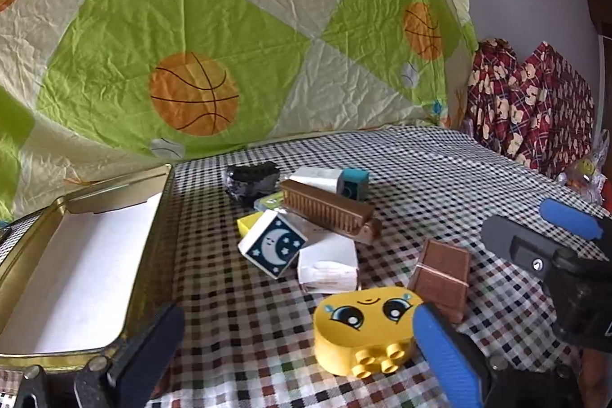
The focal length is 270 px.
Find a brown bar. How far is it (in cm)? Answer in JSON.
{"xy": [334, 212], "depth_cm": 20.3}
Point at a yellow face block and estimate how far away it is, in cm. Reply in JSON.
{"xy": [364, 329], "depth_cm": 12.8}
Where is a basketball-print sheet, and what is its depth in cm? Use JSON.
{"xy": [107, 47], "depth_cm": 29.7}
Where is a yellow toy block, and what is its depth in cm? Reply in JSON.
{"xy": [242, 221], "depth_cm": 23.0}
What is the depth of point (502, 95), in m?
0.59
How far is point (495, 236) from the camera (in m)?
0.11
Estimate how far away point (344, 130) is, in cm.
56.0
